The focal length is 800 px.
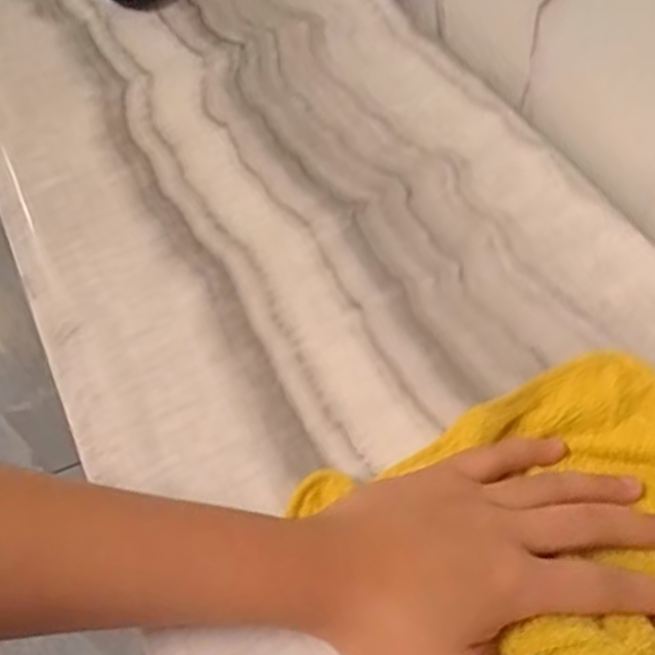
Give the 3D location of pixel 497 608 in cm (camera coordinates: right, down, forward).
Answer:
(6.0, 10.0, 27.6)

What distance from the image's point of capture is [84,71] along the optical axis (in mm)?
573

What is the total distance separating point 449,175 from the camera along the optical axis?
478 mm

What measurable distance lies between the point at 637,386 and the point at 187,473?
0.209 metres

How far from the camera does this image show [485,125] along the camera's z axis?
19.98 inches

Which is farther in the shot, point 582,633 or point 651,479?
point 651,479

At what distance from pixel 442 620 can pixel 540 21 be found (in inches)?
14.53

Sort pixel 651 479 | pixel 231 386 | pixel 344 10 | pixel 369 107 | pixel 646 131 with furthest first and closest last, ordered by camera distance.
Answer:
pixel 344 10, pixel 369 107, pixel 646 131, pixel 231 386, pixel 651 479

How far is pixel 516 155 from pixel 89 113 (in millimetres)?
279

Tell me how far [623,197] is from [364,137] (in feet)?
0.526

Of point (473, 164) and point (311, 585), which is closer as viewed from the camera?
point (311, 585)

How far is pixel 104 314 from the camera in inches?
16.62

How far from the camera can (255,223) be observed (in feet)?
1.506

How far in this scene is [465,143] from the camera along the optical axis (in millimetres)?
497

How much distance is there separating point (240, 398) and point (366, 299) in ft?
0.282

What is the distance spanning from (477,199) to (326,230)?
8.9cm

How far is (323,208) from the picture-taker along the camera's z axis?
0.469 m

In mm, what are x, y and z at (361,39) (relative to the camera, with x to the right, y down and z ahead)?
(24, -204, 588)

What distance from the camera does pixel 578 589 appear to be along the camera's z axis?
290 millimetres

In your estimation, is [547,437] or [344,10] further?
[344,10]

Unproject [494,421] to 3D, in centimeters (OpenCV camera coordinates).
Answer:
(7.3, 4.1, 34.6)

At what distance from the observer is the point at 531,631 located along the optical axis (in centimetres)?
28.2

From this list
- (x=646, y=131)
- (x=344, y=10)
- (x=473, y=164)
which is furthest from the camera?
(x=344, y=10)
